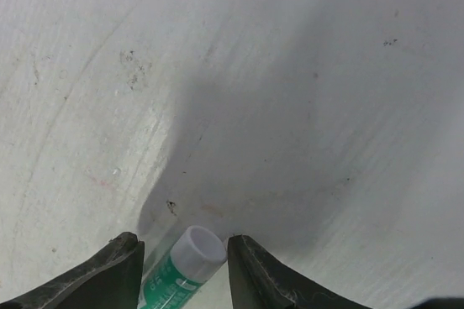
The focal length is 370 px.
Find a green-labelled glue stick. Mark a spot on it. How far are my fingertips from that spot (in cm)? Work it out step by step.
Where the fingertips would meet: at (184, 241), depth ≈ 14.9 cm
Green-labelled glue stick: at (195, 258), depth ≈ 13.5 cm
Ahead = object depth - fingertip depth = 13.5 - 14.9 = -1.4 cm
Right of the fingertips ≈ 0.4 cm
Down from the fingertips ≈ 0.5 cm
Distance = √(ahead² + right² + down²) = √((-1.4)² + 0.4² + 0.5²) = 1.5 cm
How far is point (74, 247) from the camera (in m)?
0.170
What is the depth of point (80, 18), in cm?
13.0
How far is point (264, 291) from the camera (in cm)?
8.5
